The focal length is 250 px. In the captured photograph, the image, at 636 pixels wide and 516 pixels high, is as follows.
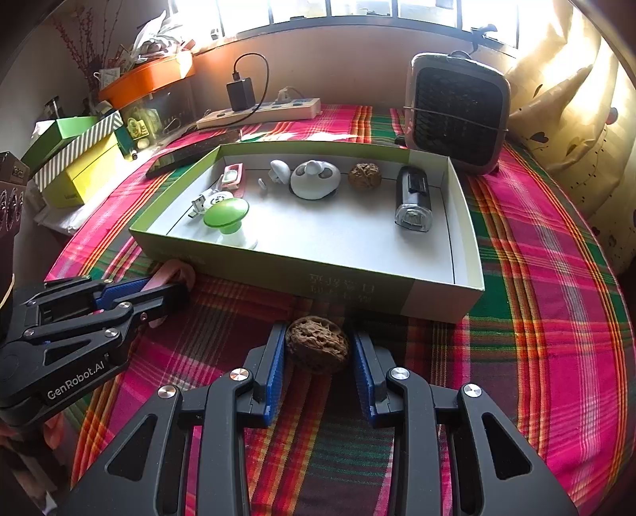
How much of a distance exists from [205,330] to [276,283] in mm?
54

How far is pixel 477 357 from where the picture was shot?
10.9 centimetres

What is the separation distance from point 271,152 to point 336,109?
280 millimetres

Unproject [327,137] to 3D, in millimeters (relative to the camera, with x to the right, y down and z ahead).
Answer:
(15, -178, 304)

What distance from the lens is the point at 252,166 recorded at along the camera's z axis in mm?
248

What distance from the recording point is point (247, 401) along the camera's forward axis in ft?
0.228

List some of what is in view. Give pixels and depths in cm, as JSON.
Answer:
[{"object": "box", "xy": [358, 278], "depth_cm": 11.4}, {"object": "walnut", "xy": [316, 343], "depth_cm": 9.7}, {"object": "pink case", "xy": [171, 274], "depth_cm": 13.8}]

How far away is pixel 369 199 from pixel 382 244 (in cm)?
5.3

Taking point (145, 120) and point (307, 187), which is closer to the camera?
point (307, 187)

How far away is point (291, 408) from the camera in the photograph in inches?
4.17

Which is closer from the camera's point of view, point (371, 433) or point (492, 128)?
point (371, 433)

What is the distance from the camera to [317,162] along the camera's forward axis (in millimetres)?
197

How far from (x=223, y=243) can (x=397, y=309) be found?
12.8 cm

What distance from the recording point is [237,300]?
149 millimetres

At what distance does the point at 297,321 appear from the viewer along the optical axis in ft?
0.361

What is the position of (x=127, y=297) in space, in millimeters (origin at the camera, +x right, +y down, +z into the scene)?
(-106, 18, 107)

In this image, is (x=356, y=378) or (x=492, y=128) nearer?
(x=356, y=378)

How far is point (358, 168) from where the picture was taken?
0.192 metres
